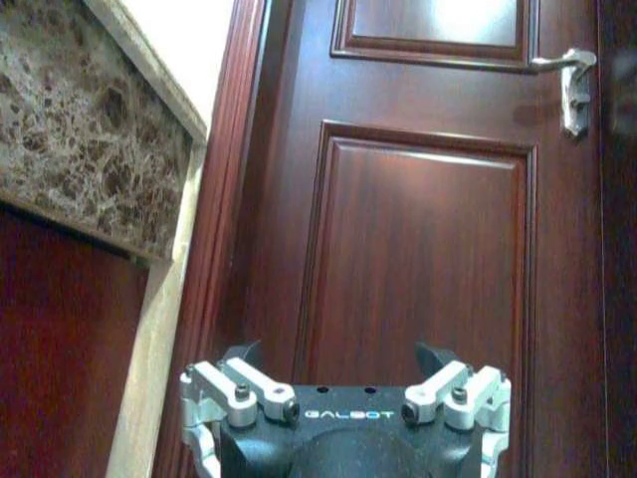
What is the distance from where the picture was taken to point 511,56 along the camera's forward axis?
0.707 metres

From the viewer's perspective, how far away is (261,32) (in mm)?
647

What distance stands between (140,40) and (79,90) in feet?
0.293

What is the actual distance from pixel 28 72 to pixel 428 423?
427mm

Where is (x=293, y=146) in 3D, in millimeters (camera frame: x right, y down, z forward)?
(-70, -158, 712)

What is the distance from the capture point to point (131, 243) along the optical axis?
1.560 ft

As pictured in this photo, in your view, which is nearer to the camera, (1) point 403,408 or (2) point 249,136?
(1) point 403,408

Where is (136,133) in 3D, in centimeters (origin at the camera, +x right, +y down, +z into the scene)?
(-27.3, -11.8, 46.6)

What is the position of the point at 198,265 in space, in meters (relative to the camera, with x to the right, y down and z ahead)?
(-0.222, 0.030, 0.567)

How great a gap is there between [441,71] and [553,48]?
240mm

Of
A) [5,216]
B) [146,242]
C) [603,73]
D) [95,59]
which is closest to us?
[5,216]

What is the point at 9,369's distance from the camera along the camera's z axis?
14.55 inches

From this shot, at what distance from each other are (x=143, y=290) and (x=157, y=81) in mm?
273

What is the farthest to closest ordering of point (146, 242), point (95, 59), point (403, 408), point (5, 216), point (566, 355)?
point (566, 355)
point (146, 242)
point (95, 59)
point (5, 216)
point (403, 408)

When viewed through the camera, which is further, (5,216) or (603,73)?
(603,73)

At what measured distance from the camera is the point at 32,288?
1.263 feet

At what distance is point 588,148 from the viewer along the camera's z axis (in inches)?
25.68

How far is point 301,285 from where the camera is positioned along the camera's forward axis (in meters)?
0.660

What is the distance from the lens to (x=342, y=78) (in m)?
0.734

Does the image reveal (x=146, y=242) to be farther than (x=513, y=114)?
No

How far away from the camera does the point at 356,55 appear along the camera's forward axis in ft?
2.435

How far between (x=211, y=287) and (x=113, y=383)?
191 mm

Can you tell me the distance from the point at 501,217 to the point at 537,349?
197 millimetres
